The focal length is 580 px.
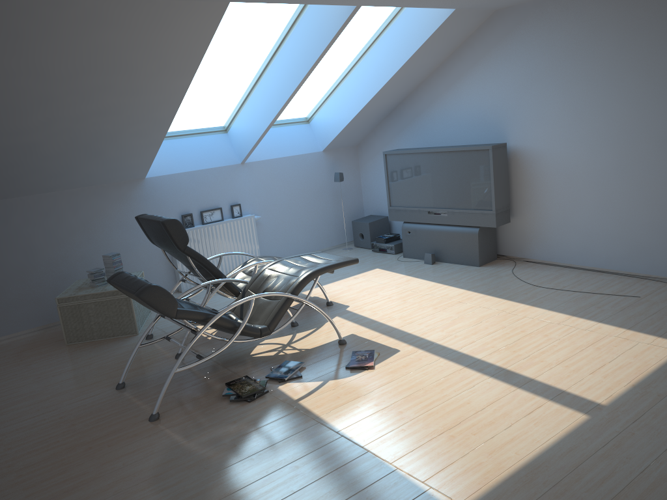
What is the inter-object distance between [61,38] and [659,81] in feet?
17.0

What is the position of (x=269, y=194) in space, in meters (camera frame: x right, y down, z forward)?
(-0.90, -0.78, 8.17)

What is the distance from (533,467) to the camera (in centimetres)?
309

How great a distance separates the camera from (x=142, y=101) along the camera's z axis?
5468mm

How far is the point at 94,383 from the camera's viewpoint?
486 centimetres

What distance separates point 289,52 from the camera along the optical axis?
640cm

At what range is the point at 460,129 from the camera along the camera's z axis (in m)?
7.36

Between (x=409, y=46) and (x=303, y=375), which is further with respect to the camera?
(x=409, y=46)

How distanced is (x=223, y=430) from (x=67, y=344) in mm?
2871

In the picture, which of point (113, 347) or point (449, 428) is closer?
point (449, 428)

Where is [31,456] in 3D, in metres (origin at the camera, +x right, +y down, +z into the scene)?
(-1.99, 1.36, 3.81)

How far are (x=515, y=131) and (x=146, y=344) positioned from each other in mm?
4683

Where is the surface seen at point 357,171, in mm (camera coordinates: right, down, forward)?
(385, -1236, 9096)

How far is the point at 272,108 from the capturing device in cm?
691

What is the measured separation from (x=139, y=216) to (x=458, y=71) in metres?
4.24

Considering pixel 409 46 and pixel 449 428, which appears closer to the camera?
pixel 449 428

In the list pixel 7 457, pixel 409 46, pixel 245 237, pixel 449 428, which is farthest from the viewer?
pixel 245 237

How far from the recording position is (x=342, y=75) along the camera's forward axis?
309 inches

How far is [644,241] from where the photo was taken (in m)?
5.84

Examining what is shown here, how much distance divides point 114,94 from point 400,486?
4.11 m

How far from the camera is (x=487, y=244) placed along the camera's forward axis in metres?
7.08

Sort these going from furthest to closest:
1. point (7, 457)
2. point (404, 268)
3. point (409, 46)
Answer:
point (404, 268) > point (409, 46) > point (7, 457)

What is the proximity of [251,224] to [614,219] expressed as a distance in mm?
4469
